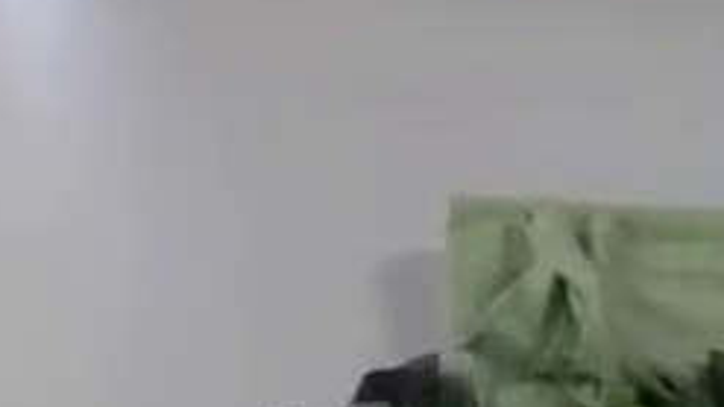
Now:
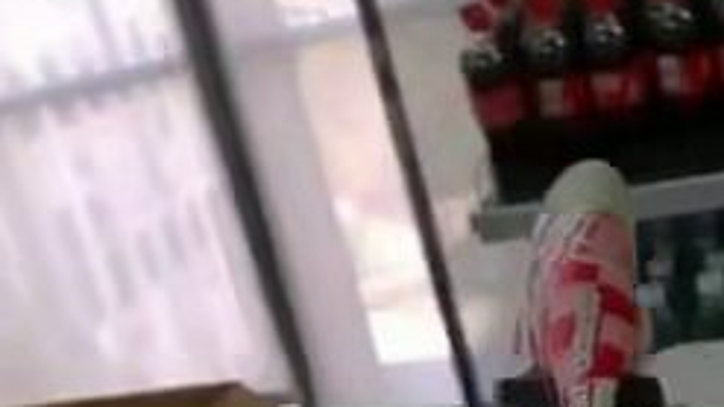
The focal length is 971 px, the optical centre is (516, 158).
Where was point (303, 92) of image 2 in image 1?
out of view
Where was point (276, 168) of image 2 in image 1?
out of view
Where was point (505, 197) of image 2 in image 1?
out of view
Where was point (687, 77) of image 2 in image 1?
out of view
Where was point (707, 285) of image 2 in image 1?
out of view
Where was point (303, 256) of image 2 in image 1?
out of view
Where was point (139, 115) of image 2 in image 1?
out of view
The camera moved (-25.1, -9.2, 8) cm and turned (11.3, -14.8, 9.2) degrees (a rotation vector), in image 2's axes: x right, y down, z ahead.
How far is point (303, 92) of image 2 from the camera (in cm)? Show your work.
Same point in image 1: out of view, so can't triangulate
Depth ≈ 194.0 cm
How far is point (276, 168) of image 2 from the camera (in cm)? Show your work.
Same point in image 1: out of view, so can't triangulate
Depth ≈ 200.9 cm
